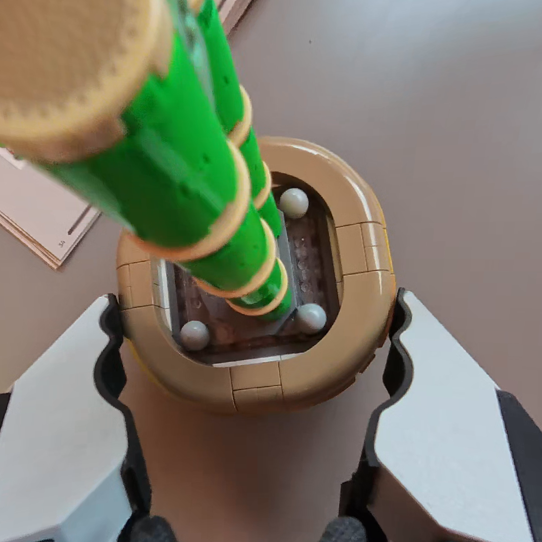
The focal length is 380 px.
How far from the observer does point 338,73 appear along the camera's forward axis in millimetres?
201

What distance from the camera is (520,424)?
2.98 inches

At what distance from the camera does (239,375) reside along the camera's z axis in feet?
0.394

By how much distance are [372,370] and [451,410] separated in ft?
0.285

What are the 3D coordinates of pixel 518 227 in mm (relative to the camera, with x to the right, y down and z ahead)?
(107, -17, 172)

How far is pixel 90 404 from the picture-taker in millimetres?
78

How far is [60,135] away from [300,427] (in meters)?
0.154

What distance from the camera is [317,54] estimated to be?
0.673 feet

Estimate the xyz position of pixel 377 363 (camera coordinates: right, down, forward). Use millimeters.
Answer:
(47, 42, 165)

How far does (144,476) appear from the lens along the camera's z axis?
71 millimetres

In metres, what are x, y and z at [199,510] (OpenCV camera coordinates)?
(-0.033, 0.110, 0.157)

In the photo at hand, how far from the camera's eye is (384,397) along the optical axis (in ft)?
0.526

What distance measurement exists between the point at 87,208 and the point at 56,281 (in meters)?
0.042

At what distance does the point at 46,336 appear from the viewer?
188 millimetres

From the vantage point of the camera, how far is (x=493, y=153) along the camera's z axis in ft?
0.594
